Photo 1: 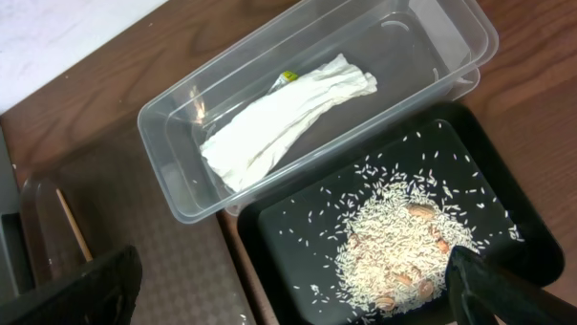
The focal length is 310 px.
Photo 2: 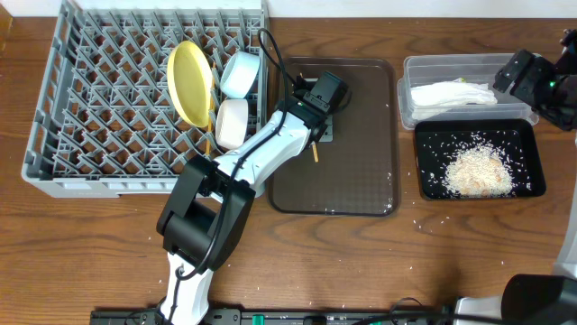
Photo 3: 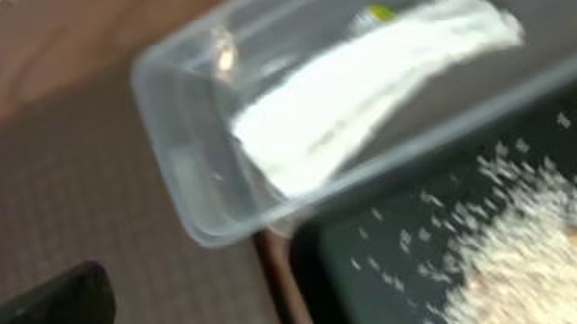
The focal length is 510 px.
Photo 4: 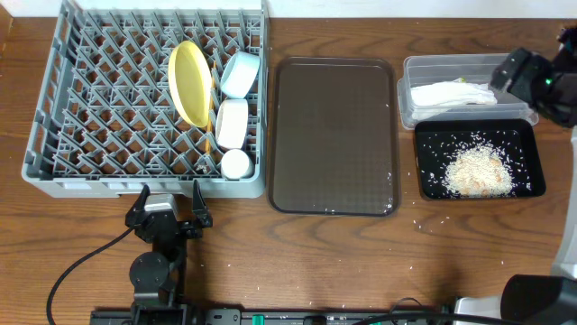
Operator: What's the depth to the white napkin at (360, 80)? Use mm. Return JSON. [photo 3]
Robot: {"estimate_mm": 337}
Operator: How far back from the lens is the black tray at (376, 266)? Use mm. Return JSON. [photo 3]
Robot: {"estimate_mm": 367}
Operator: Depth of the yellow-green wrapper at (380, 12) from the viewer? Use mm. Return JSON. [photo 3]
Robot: {"estimate_mm": 339}
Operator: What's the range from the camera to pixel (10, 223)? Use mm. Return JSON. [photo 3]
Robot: {"estimate_mm": 494}
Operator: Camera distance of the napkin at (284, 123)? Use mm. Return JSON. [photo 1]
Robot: {"estimate_mm": 340}
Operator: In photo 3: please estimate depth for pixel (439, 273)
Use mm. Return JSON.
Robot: {"estimate_mm": 350}
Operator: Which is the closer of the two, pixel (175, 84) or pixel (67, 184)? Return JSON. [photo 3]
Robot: {"estimate": "pixel (175, 84)"}
